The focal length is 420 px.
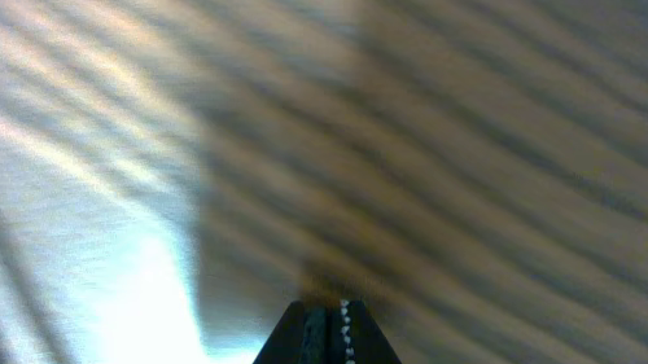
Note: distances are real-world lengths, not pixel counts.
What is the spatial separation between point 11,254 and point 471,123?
11.1 cm

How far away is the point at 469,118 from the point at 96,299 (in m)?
0.096

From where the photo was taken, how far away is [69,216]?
97mm

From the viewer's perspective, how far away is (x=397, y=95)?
0.092 meters

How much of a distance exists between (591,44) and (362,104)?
5.1 cm

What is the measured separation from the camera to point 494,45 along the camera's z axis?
9.0cm

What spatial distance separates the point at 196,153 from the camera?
0.310ft

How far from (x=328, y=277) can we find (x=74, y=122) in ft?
0.220

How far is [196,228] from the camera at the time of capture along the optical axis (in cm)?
9.7

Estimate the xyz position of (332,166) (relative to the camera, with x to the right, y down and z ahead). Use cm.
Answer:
(0.2, -0.4, 9.5)

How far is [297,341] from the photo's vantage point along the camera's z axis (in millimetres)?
75

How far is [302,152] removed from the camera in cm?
9.4

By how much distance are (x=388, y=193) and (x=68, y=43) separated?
7.8 centimetres

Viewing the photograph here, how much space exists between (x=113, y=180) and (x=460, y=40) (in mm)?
83

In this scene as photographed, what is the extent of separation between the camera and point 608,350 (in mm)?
101

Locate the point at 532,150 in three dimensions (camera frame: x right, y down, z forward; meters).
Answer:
(0.047, -0.007, 0.093)

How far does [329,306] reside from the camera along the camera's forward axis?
9.9 centimetres

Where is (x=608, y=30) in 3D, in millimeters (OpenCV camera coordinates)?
(61, -33, 89)
